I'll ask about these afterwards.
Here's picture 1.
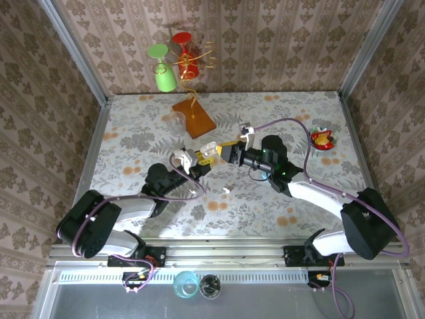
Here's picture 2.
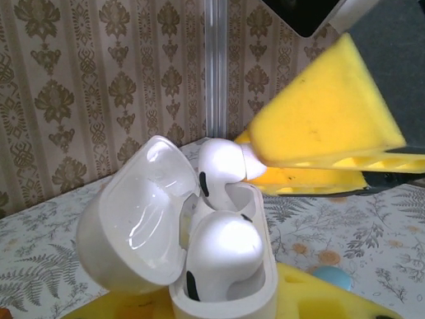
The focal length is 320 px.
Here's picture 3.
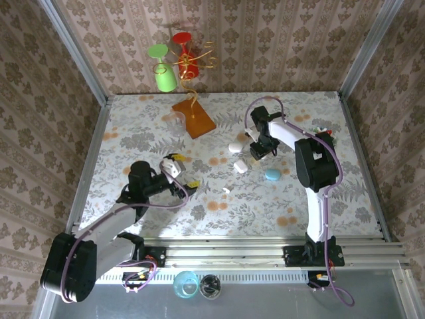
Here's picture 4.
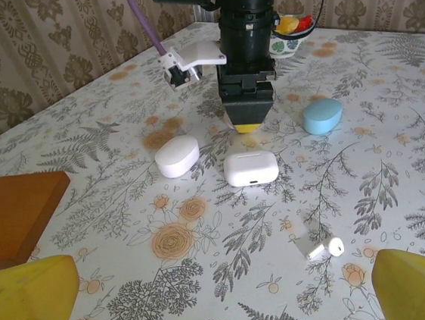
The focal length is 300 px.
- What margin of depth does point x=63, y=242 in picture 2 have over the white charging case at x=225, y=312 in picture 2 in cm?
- about 39.3 centimetres
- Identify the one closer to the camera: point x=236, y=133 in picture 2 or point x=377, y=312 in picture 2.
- point x=377, y=312 in picture 2
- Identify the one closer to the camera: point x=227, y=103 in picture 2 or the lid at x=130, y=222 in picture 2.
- the lid at x=130, y=222 in picture 2
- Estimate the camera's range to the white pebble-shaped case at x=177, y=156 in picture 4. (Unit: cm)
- about 34.2 centimetres
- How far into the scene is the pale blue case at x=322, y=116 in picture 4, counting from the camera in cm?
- about 36.3 centimetres
